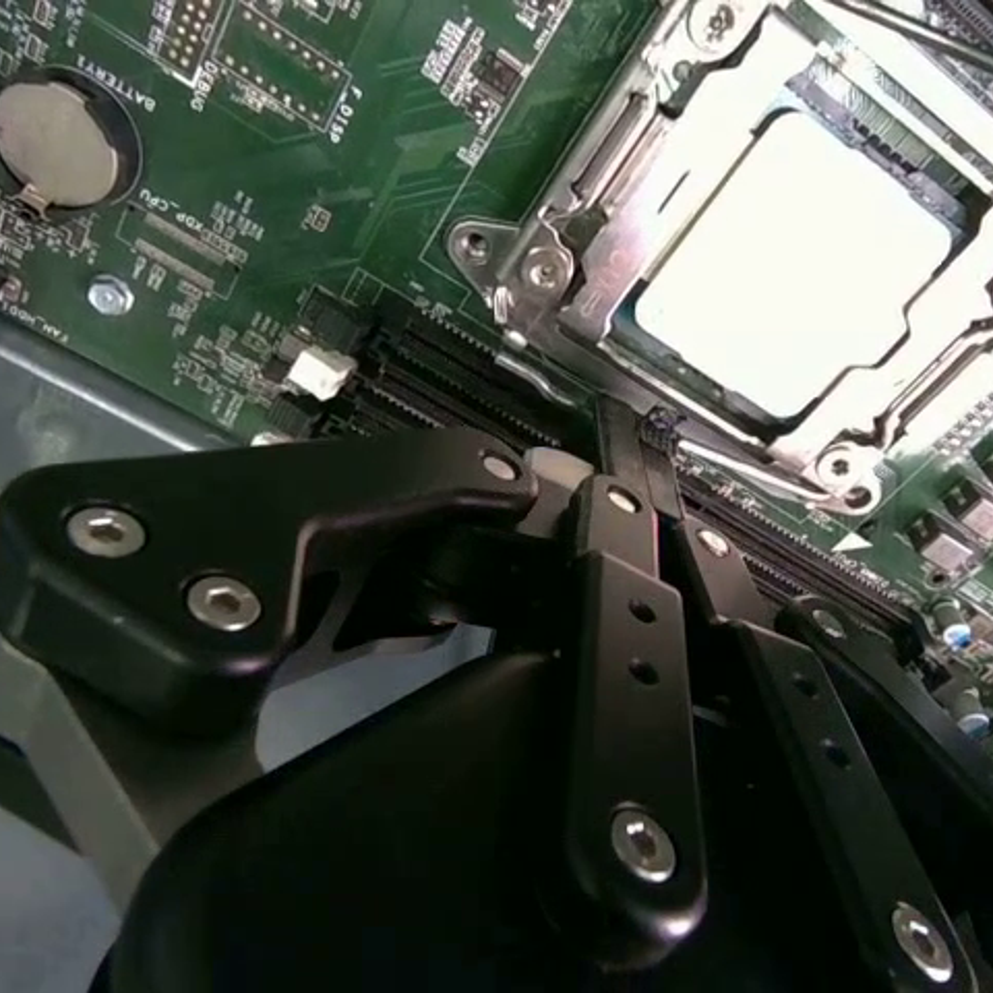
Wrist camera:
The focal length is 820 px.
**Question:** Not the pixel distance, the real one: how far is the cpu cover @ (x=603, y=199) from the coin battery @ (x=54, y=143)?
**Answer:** Roughly 9.0 centimetres.

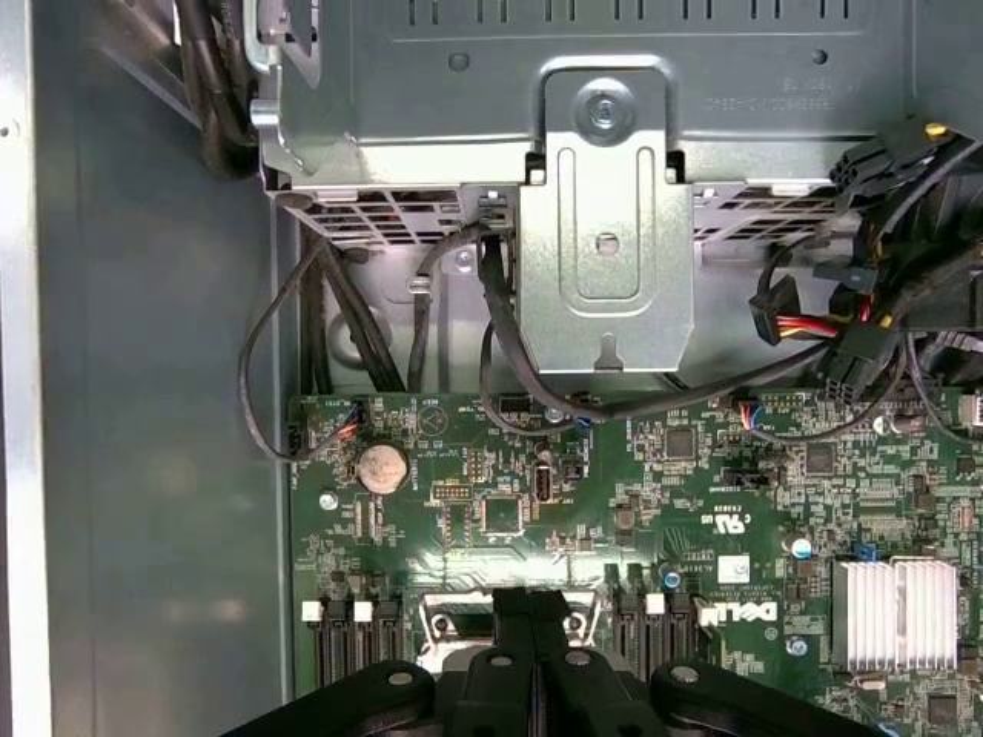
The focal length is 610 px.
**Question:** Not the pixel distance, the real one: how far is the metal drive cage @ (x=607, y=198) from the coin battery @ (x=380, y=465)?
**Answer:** Roughly 13.9 centimetres.

